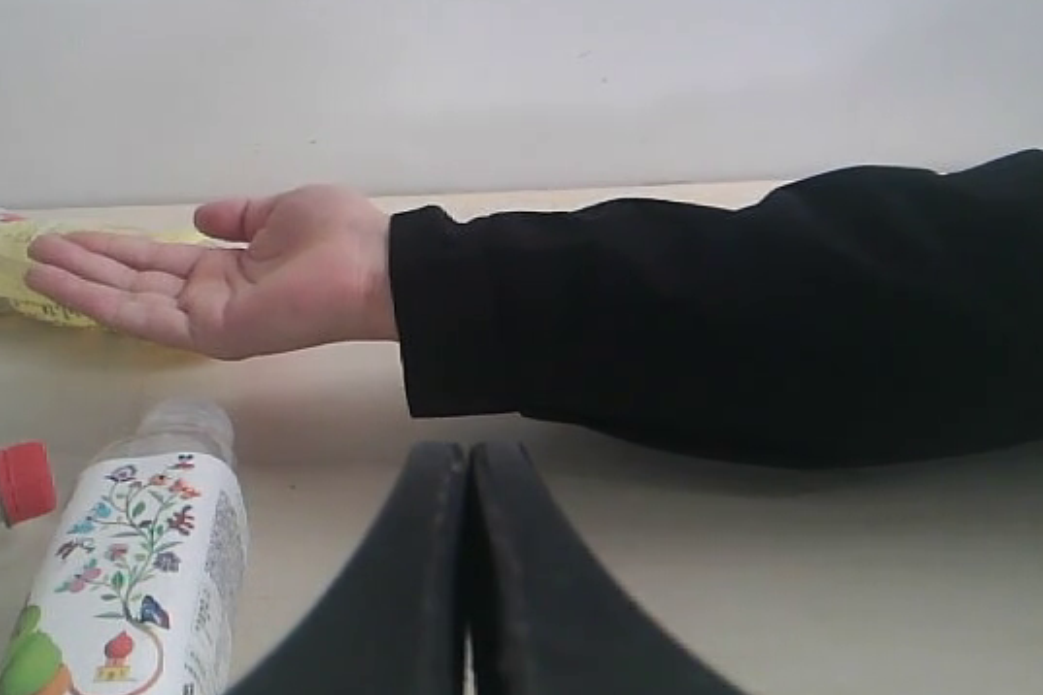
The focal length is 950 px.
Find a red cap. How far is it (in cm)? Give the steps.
Location: (20, 466)
Opposite edges: (15, 446), (33, 517)
Apparent size = √((33 − 15)² + (517 − 446)²) = 73 px
True size ≈ 3.0 cm
Depth = focal length × true size ÷ apparent size = 950 × 3.0 ÷ 73 = 39.0 cm
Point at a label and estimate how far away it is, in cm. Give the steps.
Location: (123, 631)
Opposite edges: (41, 573), (230, 649)
Apparent size = √((230 − 41)² + (649 − 573)²) = 204 px
True size ≈ 6.4 cm
Depth = focal length × true size ÷ apparent size = 950 × 6.4 ÷ 204 = 29.8 cm
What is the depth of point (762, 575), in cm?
37.3
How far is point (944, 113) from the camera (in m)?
0.678
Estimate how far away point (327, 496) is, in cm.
42.3
